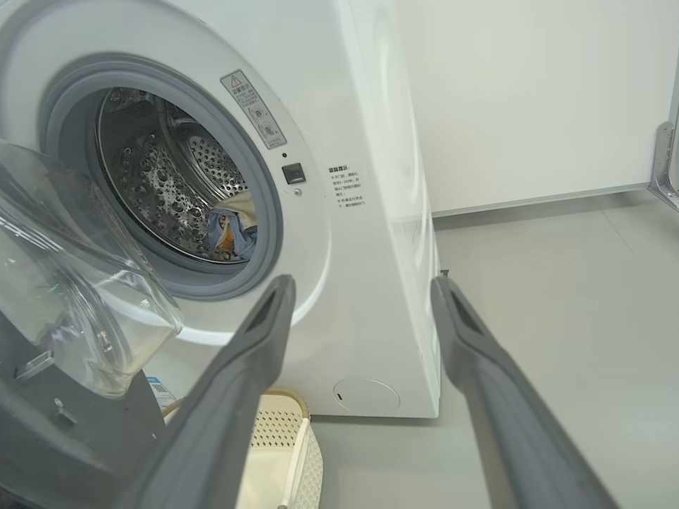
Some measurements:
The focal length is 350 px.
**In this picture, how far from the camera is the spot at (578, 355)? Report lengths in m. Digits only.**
0.570

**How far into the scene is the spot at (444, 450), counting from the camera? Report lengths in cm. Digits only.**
50.5

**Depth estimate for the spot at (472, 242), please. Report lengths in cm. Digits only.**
91.6

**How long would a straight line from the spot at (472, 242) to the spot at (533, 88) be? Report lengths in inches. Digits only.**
14.9

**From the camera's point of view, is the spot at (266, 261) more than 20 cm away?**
Yes

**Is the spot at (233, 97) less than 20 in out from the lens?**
Yes

